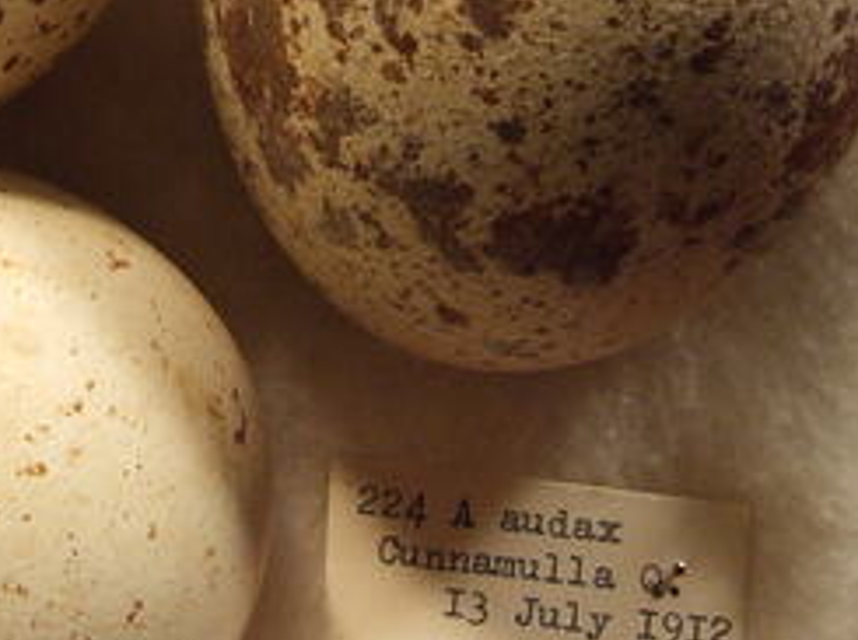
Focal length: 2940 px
Prompt: How far away from the viewer does the white paper card at <537, 578> sit, in cm? Tell me briefly.
Response: The camera is 27.1 centimeters from the white paper card at <537, 578>.

